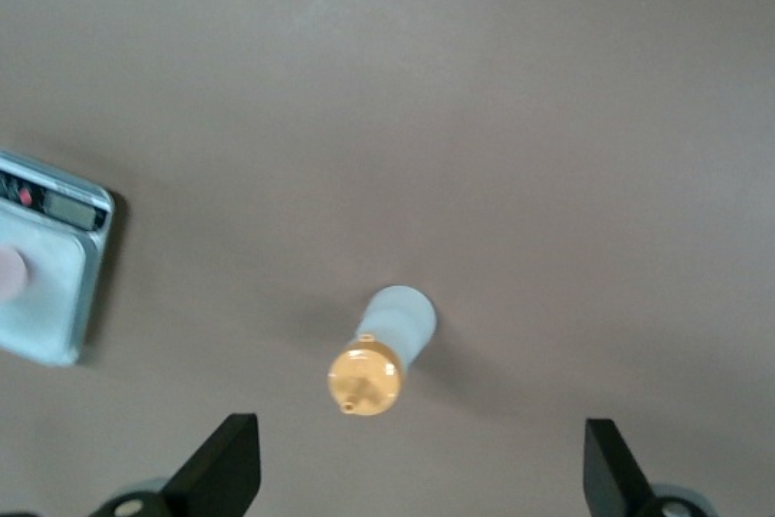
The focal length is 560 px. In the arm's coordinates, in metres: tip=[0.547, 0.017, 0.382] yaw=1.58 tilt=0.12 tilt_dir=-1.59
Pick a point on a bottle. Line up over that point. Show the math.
Bottle: pixel (396, 326)
Going straight down, the gripper lands at: (494, 244)
Error right in the image ≈ -0.078 m
Error up in the image ≈ -0.056 m
Image right, in the arm's axes = (cos(yaw), sin(yaw)) = (cos(1.58), sin(1.58)) = (-0.009, 1.000)
Image up, in the arm's axes = (-sin(yaw), cos(yaw)) = (-1.000, -0.009)
Move = error right · image right + error up · image up = -0.078 · (-0.009, 1.000) + (-0.056) · (-1.000, -0.009) = (0.057, -0.077) m
Target = tip + move = (0.547, 0.017) + (0.057, -0.077) = (0.604, -0.060) m
Length of the move = √(0.057² + (-0.077)²) = 0.096 m
Lined up before the move (within 0.02 m)? 0.096 ≥ 0.02, so no
